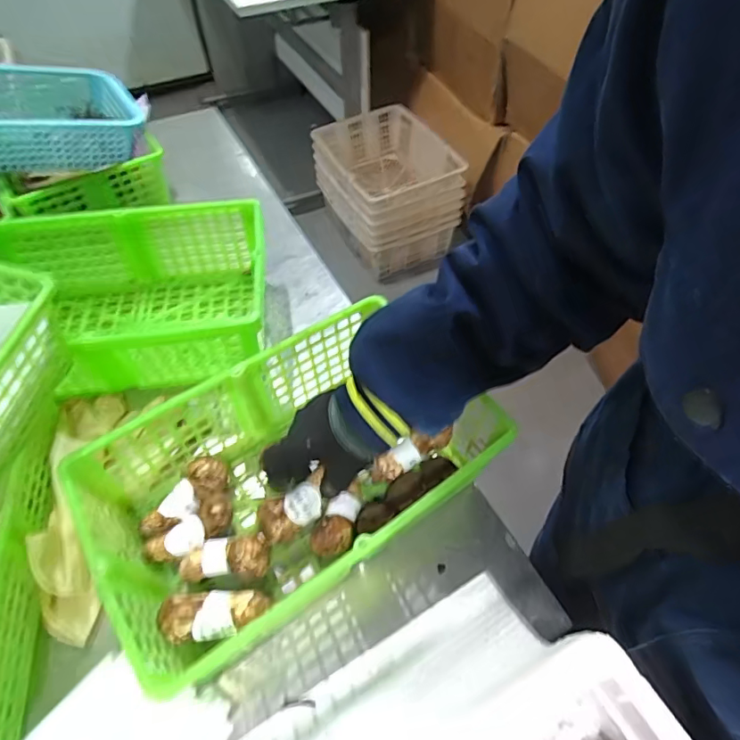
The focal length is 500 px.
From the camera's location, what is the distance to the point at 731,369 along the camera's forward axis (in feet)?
0.547

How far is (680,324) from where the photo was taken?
0.180 meters

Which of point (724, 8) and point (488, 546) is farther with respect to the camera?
point (488, 546)

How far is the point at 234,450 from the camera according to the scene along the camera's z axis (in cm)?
53.1

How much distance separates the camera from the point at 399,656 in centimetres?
42.5

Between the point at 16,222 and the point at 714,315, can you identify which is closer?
the point at 714,315

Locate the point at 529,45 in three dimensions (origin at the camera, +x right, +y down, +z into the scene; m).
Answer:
(0.395, -0.805, 1.247)

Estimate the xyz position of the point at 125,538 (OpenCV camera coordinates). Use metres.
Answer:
(-0.219, 0.150, 0.448)

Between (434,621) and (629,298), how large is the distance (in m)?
0.312

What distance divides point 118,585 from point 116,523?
0.305ft

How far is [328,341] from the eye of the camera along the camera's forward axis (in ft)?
1.762

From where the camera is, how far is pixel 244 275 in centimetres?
67.6

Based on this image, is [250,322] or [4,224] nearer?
[250,322]

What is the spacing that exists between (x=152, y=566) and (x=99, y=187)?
51.5cm

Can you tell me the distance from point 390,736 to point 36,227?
0.647m

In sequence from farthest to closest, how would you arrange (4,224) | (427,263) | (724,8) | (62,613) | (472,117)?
(427,263)
(472,117)
(4,224)
(62,613)
(724,8)

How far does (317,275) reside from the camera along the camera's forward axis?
0.712 meters

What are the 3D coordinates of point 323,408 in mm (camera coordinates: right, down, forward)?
(-44, 36, 467)

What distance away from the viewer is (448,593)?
0.455 m

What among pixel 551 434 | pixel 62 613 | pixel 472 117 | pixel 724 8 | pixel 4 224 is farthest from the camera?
pixel 472 117

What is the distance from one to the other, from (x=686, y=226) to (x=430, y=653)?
39.0 centimetres

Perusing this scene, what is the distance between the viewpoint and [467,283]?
14.59 inches

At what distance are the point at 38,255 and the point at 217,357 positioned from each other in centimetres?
28.1
